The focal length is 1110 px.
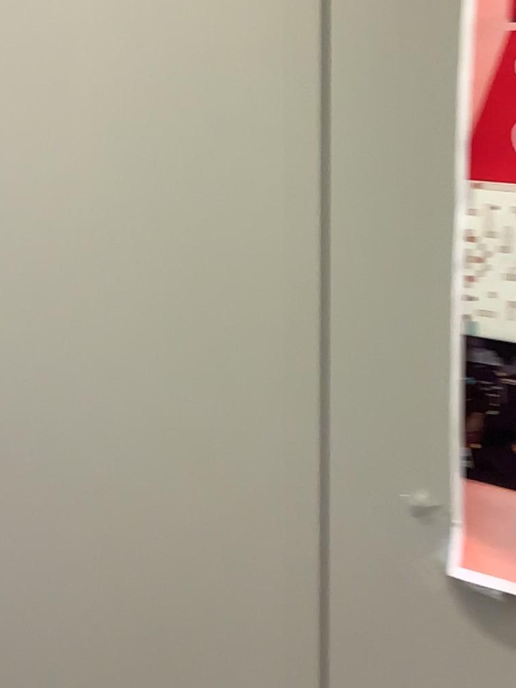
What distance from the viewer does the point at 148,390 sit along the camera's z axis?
2.43 ft

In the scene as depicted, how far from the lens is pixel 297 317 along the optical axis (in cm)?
65

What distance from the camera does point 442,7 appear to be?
551mm

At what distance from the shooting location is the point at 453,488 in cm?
63

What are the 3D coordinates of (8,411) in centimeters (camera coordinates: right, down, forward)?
(-18, 5, 82)

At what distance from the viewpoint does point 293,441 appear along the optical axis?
0.68 m

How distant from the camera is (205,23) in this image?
0.64 m

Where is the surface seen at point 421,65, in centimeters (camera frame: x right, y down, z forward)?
(9, -15, 57)

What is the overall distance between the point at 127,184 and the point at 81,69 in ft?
0.26

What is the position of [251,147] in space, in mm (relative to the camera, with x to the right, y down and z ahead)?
(-4, -116, 647)

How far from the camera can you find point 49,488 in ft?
2.68

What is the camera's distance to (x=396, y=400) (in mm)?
634

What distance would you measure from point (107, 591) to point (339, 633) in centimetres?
19

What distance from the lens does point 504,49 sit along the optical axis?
0.54m
